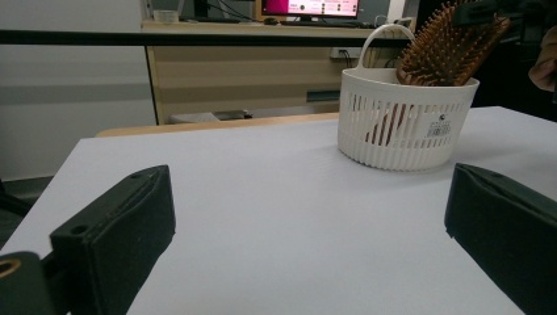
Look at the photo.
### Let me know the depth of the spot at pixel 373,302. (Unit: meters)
0.177 metres

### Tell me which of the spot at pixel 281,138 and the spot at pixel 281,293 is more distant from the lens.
The spot at pixel 281,138

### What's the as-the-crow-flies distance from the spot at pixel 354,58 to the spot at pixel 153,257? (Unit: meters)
1.697 metres

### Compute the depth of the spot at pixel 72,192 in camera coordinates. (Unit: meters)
0.272 metres

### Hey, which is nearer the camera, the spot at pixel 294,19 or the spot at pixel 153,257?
The spot at pixel 153,257

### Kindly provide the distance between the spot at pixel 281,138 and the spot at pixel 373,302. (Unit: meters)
0.273 metres

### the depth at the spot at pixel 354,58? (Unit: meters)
1.604 metres

